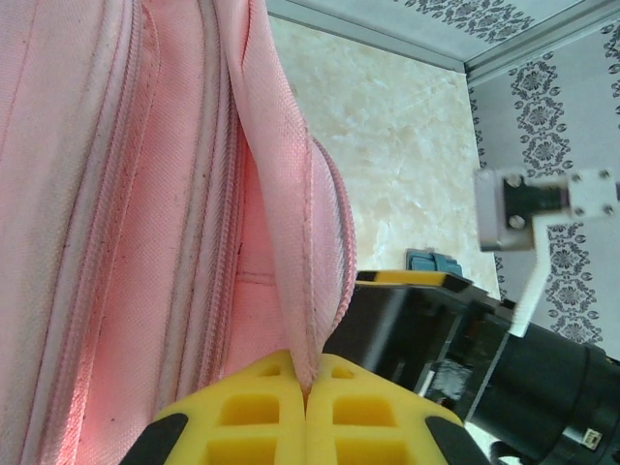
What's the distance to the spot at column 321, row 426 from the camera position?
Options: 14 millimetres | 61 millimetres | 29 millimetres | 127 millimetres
61 millimetres
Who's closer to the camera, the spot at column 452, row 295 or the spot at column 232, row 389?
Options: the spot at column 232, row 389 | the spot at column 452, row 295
the spot at column 232, row 389
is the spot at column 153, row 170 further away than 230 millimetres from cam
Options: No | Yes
No
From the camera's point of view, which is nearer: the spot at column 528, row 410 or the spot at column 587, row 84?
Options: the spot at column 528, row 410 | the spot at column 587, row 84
the spot at column 528, row 410
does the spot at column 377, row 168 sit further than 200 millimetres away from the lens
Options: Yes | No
Yes
